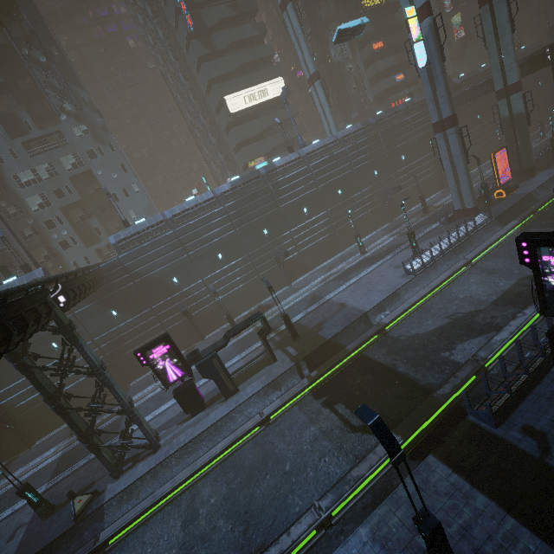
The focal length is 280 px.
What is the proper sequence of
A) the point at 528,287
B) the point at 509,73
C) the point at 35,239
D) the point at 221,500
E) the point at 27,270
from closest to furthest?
the point at 221,500 → the point at 528,287 → the point at 27,270 → the point at 509,73 → the point at 35,239

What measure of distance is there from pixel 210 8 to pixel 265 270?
124ft

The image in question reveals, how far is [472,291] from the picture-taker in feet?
65.1

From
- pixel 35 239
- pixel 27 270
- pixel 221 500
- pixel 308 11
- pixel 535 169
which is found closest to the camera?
pixel 221 500

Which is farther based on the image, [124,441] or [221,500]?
[124,441]

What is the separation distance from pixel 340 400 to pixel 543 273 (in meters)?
11.3

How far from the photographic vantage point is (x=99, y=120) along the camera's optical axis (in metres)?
37.2

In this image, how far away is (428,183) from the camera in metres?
42.4

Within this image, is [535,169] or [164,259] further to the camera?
[535,169]

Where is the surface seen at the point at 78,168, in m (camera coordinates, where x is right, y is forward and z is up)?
(-26.51, 36.97, 14.50)

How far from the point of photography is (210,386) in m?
21.6

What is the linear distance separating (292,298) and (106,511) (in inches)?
853

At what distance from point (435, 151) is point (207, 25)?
123 feet

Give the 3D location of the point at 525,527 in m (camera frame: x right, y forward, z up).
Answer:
(6.98, 7.80, -7.05)

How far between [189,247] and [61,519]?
22259 mm

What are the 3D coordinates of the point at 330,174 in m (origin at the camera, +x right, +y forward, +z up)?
(6.82, 35.47, 13.13)

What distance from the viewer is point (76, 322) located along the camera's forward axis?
26750mm

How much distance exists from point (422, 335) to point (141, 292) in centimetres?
2589

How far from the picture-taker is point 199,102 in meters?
46.9

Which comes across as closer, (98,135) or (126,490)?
(126,490)

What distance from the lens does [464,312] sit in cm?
1820

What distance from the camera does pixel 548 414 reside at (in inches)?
394

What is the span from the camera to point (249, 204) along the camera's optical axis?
105 feet
